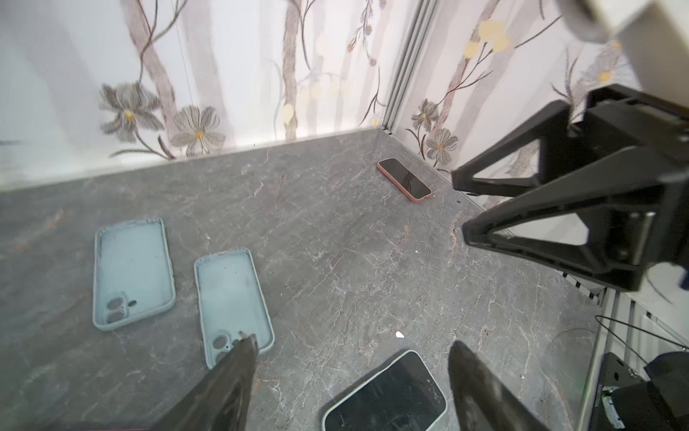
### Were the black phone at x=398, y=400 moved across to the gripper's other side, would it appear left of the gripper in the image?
yes

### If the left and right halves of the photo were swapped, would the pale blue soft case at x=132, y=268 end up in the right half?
yes

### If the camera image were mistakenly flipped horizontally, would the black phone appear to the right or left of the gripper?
left

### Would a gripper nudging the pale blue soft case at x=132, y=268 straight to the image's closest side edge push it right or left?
left

